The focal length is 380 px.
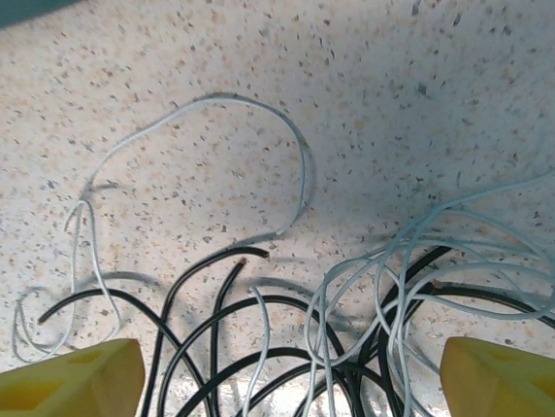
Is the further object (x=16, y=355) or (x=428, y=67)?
(x=16, y=355)

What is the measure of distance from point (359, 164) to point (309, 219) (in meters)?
0.03

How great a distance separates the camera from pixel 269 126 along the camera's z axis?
16.6cm

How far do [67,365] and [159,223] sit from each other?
0.364 feet

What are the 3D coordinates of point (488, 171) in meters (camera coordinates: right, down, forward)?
(0.078, -0.014, 0.139)

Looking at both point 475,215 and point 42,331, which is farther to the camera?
point 42,331

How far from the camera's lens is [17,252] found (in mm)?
212

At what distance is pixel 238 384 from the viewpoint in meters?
0.17

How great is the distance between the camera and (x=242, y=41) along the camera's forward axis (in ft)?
0.56

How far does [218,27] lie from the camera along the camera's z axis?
0.17m

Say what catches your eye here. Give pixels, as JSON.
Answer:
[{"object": "black cable", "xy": [276, 353]}, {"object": "thin white cable", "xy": [216, 101]}]

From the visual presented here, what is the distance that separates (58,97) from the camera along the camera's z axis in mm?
203

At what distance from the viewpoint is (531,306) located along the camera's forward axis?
13.3cm

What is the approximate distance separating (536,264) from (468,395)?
7.8 cm

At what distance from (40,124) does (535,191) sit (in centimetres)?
23.6

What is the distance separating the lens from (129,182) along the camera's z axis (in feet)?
0.62

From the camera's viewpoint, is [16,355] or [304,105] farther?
[16,355]

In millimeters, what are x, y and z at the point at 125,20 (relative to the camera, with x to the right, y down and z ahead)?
(-75, -92, 189)
